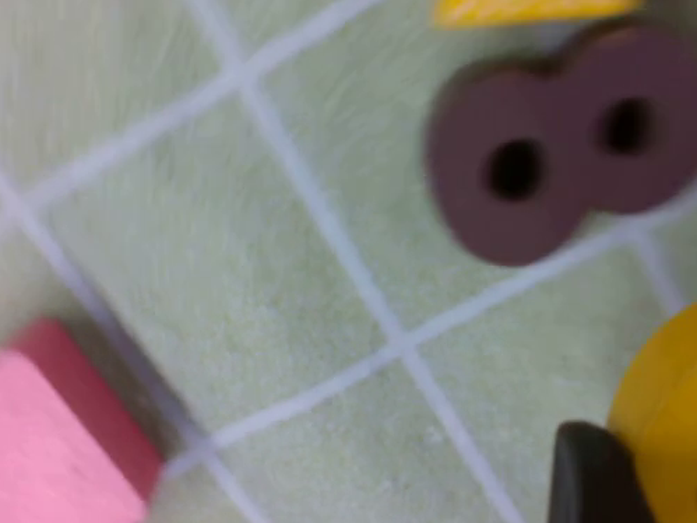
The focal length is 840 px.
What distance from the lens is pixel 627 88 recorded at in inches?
4.26

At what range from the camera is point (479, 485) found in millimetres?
143

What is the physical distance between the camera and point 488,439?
0.460 ft

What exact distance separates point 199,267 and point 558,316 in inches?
2.21

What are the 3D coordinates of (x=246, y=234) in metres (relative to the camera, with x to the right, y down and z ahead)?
(-0.015, -0.004, 0.128)

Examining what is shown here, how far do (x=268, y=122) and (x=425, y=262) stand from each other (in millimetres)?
32

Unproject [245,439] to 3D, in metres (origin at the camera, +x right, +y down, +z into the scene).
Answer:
(-0.017, 0.030, 0.142)

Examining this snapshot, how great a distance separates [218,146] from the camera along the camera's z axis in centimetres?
12.3

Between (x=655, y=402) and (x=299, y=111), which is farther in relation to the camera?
(x=299, y=111)

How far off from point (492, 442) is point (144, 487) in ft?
0.186

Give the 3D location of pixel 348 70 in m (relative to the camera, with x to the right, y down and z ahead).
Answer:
(0.000, -0.027, 0.118)

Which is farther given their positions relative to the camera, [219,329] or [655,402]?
[219,329]

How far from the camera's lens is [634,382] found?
10.6 centimetres

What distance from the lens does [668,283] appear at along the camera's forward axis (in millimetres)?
128

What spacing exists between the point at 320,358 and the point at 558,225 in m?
0.044

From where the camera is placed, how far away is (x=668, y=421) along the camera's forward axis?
9.9cm

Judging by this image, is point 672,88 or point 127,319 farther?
point 127,319

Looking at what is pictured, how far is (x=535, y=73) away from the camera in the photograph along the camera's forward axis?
0.360 ft

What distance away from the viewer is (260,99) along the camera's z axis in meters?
0.120

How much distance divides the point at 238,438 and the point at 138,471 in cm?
1.6
